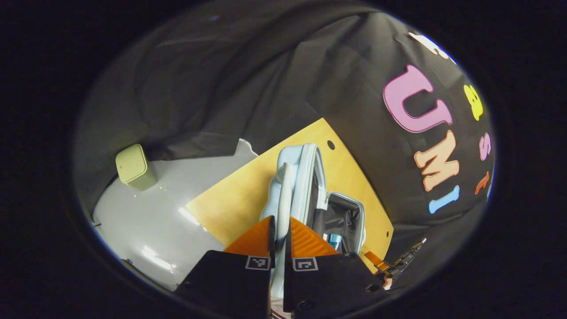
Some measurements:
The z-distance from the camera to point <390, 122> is 52.1 cm.
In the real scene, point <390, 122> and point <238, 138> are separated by 103.2 cm, point to point.
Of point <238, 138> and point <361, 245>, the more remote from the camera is point <238, 138>.
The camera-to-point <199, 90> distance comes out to 44.2 cm.
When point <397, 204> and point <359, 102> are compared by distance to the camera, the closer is point <359, 102>.
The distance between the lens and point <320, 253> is 7.6 cm.
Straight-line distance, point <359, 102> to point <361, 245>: 71.8 cm.
